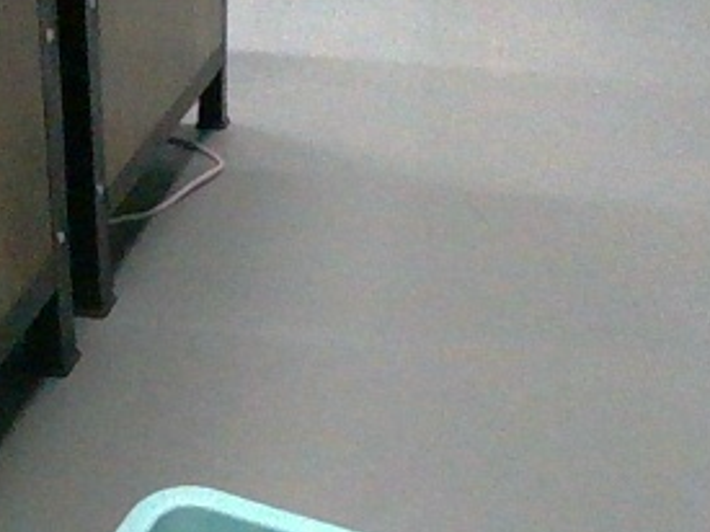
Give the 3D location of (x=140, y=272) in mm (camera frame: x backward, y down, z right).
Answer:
(-1238, 8, -261)

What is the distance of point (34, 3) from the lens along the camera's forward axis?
0.866 metres

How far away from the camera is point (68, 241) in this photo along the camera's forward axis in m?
0.984

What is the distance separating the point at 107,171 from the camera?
1.096m

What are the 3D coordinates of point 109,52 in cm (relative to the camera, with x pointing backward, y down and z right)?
(-108.4, -22.4, -26.0)

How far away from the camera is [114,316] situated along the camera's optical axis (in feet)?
3.736

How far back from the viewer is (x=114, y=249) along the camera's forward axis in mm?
1288

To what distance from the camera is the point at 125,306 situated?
1.164m

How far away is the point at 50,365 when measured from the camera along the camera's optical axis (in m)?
1.010

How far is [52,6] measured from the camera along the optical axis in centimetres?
89.7

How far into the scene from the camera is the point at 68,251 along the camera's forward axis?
978 millimetres
